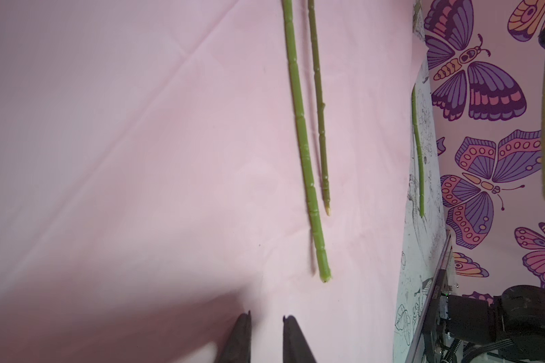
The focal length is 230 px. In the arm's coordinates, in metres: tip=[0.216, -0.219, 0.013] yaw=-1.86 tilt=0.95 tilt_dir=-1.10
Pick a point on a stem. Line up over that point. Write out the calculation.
Stem: at (297, 98)
Going straight down, the gripper lands at: (251, 325)
Error right in the picture ≈ 0.026 m
Error up in the picture ≈ 0.106 m
Picture right, in the arm's axes = (cos(yaw), sin(yaw)) = (cos(-1.86), sin(-1.86)) = (-0.285, -0.958)
Picture up, in the arm's axes = (-sin(yaw), cos(yaw)) = (0.958, -0.285)
Move = error right · picture right + error up · picture up = 0.026 · (-0.285, -0.958) + 0.106 · (0.958, -0.285) = (0.094, -0.055) m
Target = tip + move = (0.216, -0.219) + (0.094, -0.055) = (0.310, -0.274) m
Length of the move = √(0.094² + (-0.055)²) = 0.109 m
Already lined up (within 0.02 m)? 0.109 ≥ 0.02, so no
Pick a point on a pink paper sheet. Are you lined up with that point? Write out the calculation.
Pink paper sheet: at (130, 218)
Going straight down, the gripper lands at: (251, 325)
Error right in the picture ≈ -0.050 m
Error up in the picture ≈ 0.041 m
Picture right, in the arm's axes = (cos(yaw), sin(yaw)) = (cos(-1.86), sin(-1.86)) = (-0.285, -0.958)
Picture up, in the arm's axes = (-sin(yaw), cos(yaw)) = (0.958, -0.285)
Move = error right · picture right + error up · picture up = -0.050 · (-0.285, -0.958) + 0.041 · (0.958, -0.285) = (0.054, 0.036) m
Target = tip + move = (0.216, -0.219) + (0.054, 0.036) = (0.270, -0.183) m
Length of the move = √(0.054² + 0.036²) = 0.065 m
Lined up (within 0.02 m)? 0.065 ≥ 0.02, so no
